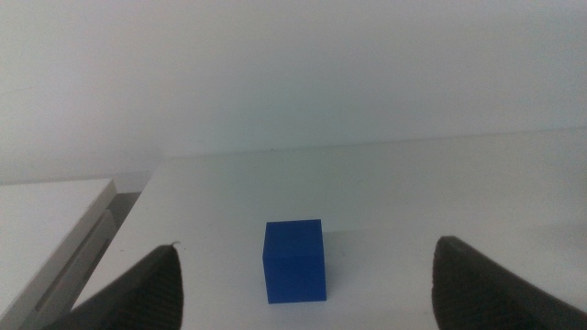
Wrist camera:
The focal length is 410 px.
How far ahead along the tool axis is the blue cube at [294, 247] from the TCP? The blue cube at [294, 247] is 7.7 in ahead.
